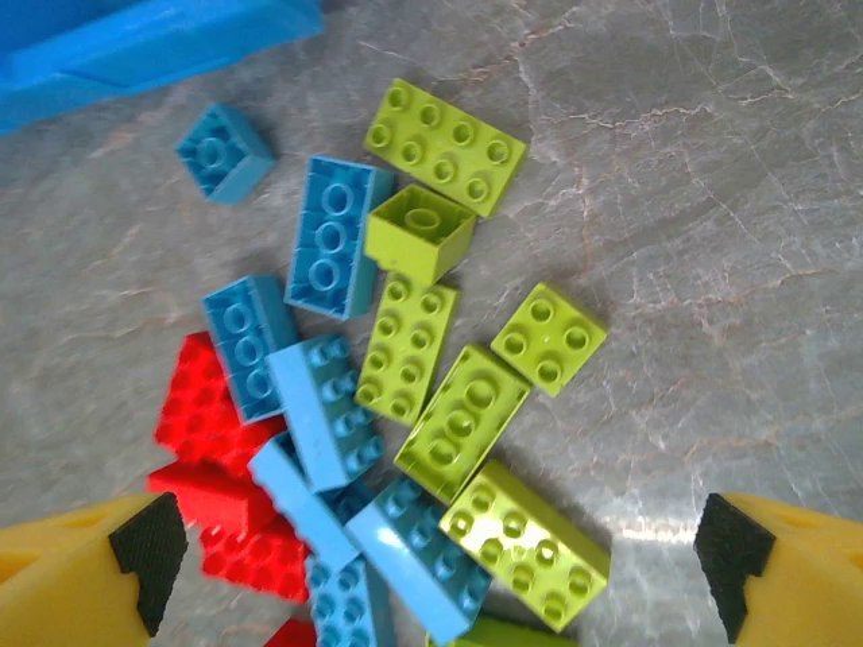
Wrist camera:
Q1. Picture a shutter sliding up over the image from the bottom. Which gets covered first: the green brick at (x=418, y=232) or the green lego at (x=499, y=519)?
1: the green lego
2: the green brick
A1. 1

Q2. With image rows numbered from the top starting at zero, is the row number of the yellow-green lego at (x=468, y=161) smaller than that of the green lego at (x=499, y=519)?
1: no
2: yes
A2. 2

